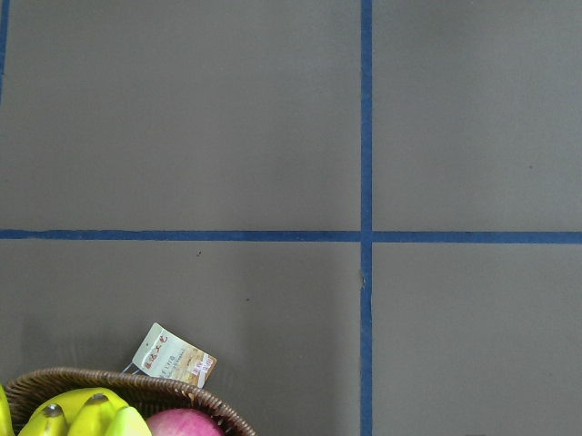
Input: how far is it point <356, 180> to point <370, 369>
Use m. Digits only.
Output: 0.170
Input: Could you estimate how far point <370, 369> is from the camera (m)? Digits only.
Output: 0.372
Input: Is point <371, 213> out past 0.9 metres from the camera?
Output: No
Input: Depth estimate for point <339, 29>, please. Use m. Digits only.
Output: 0.402
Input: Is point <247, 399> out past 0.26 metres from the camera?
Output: Yes
